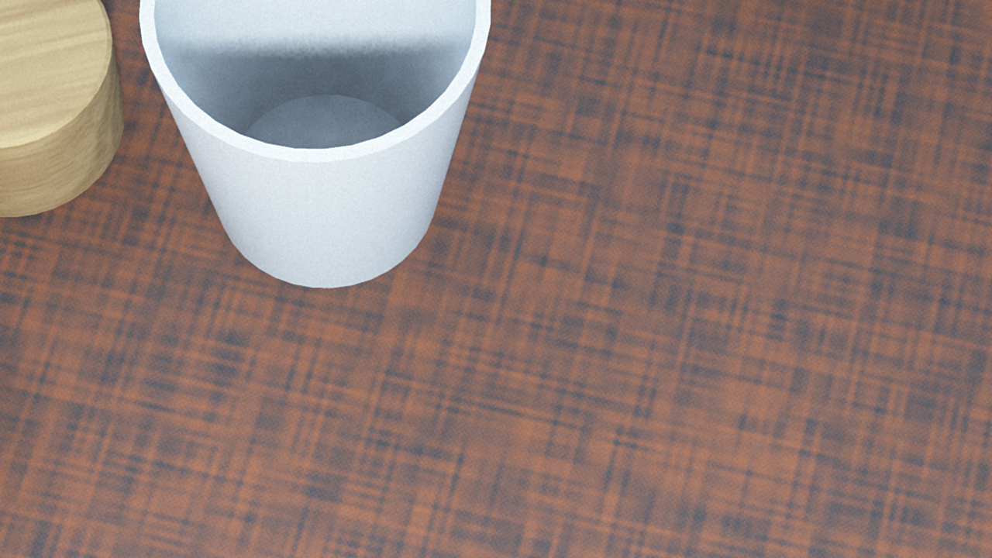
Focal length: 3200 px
[request] Is distance camera to the cup at x=319, y=104 smaller than 400mm?
[A] Yes
[B] No
[reply] B
[request] How much is the distance from the cup at x=319, y=104 to point x=28, y=190?
[A] 105mm
[B] 49mm
[C] 72mm
[reply] C
[request] Work out how far point x=456, y=473 is from the camera's viewpoint.
[A] 1446mm
[B] 1019mm
[C] 719mm
[reply] C
[request] How far is point x=192, y=139 from me, looking through this camera?
[A] 7029mm
[B] 1483mm
[C] 3229mm
[D] 681mm
[reply] D
